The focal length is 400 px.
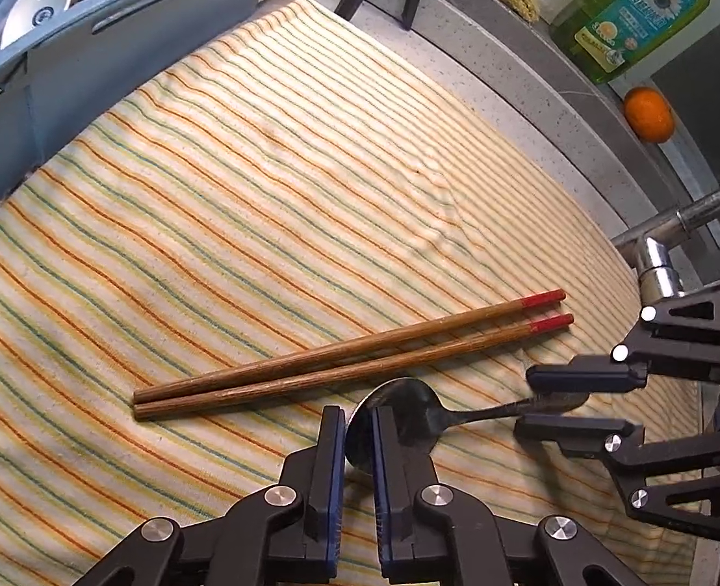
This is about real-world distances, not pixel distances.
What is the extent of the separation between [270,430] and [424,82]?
22.8 cm

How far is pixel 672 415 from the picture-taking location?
0.262m

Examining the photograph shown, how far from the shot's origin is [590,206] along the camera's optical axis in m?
0.395

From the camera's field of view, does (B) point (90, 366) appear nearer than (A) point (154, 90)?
Yes

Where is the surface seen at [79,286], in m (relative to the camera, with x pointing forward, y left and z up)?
(0.102, 0.087, 0.003)

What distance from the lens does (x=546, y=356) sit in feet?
0.641

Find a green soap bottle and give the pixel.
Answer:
(637, 12)

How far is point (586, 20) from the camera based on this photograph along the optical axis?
0.974ft

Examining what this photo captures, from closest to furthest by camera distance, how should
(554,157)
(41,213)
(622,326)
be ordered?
(41,213)
(622,326)
(554,157)

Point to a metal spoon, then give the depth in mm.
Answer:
(411, 409), 135 mm

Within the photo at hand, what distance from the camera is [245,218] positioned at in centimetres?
14.1

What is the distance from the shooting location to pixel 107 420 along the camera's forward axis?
0.092m

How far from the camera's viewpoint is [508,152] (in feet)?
0.829

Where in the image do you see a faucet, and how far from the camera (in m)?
[664, 252], 0.285 m

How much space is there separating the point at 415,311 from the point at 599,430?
9.6cm

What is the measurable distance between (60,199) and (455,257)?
0.171 metres

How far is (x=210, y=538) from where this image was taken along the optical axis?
2.72 inches

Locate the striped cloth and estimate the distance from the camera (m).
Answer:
(169,271), 0.119 m

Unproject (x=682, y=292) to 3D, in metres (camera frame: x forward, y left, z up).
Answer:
(0.262, -0.279, 0.005)

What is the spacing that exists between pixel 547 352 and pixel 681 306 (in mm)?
79

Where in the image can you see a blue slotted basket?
(60, 44)

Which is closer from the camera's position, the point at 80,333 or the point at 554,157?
the point at 80,333
